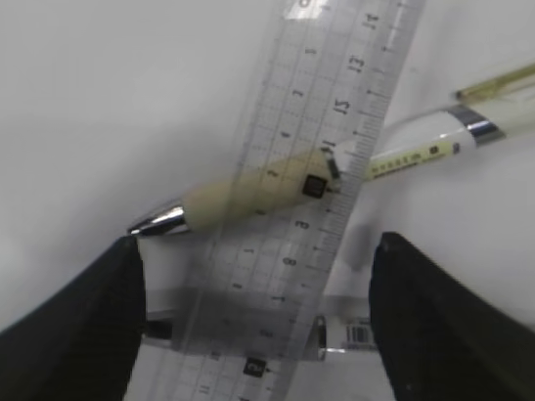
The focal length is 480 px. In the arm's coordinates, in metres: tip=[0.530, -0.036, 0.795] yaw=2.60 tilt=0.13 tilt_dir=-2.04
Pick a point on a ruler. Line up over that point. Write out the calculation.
Ruler: pixel (321, 156)
Spot straight below the gripper: (254, 248)
Gap right in the image ≈ 0.016 m
Gap up in the image ≈ 0.025 m
Image right, in the arm's axes = (cos(yaw), sin(yaw)) = (cos(2.60), sin(2.60)) = (-0.857, 0.516)
Image up, in the arm's axes = (-sin(yaw), cos(yaw)) = (-0.516, -0.857)
Move = gap right · image right + gap up · image up = 0.016 · (-0.857, 0.516) + 0.025 · (-0.516, -0.857) = (-0.027, -0.013) m
New position = tip + move = (0.530, -0.036) + (-0.027, -0.013) = (0.503, -0.049) m
Distance to move = √((-0.027)² + (-0.013)²) = 0.030 m
Lined up already (within 0.02 m)? 0.030 ≥ 0.02, so no
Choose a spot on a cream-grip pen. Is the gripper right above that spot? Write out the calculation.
Cream-grip pen: pixel (333, 176)
Spot straight below the gripper: (254, 248)
Gap right in the image ≈ 0.020 m
Gap up in the image ≈ 0.020 m
Image right, in the arm's axes = (cos(yaw), sin(yaw)) = (cos(2.60), sin(2.60)) = (-0.857, 0.516)
Image up, in the arm's axes = (-sin(yaw), cos(yaw)) = (-0.516, -0.857)
Move = gap right · image right + gap up · image up = 0.020 · (-0.857, 0.516) + 0.020 · (-0.516, -0.857) = (-0.027, -0.007) m
New position = tip + move = (0.530, -0.036) + (-0.027, -0.007) = (0.503, -0.043) m
Distance to move = √((-0.027)² + (-0.007)²) = 0.028 m
Lined up (within 0.02 m)? 0.028 ≥ 0.02, so no
